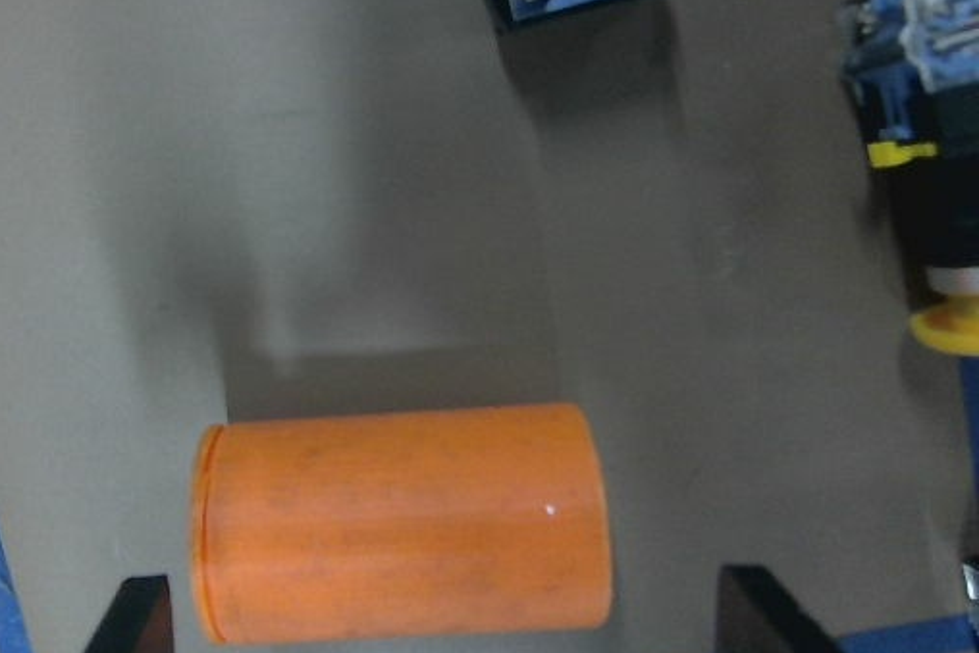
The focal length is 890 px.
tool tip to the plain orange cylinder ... 0.01 meters
